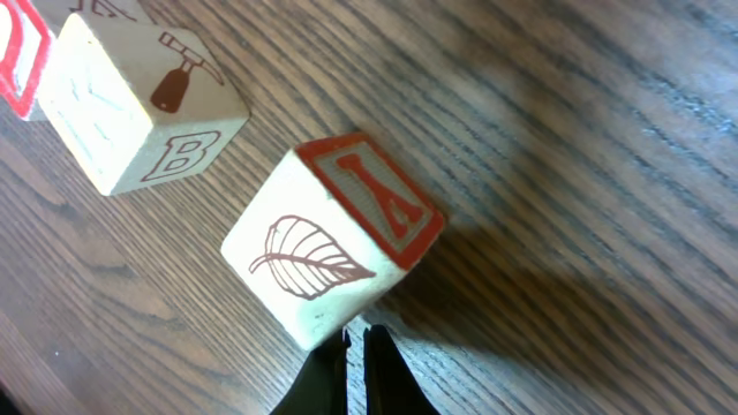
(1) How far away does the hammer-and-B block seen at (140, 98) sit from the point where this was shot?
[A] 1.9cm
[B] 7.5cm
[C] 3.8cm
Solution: B
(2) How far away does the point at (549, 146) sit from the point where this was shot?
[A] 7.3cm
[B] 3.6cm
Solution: A
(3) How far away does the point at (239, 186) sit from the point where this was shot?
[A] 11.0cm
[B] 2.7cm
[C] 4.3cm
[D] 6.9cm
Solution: A
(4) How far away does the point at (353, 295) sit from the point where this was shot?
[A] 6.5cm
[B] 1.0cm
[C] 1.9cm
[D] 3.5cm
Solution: A
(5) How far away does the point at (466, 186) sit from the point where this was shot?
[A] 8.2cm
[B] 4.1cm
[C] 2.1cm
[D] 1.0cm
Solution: A
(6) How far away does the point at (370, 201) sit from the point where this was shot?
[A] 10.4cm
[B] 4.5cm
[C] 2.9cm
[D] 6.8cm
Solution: D
